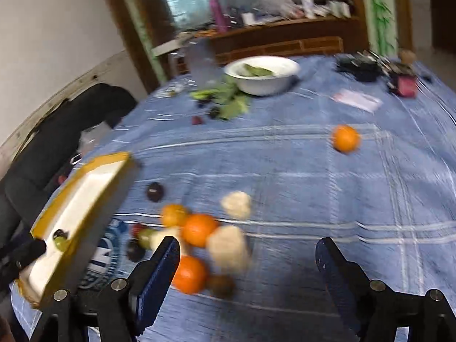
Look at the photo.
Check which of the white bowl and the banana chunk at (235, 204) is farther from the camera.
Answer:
The white bowl
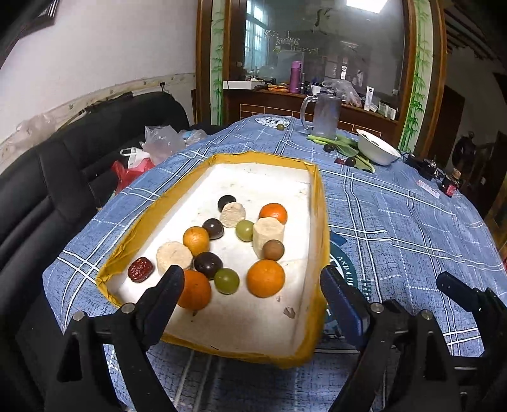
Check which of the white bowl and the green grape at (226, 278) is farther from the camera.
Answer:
The white bowl
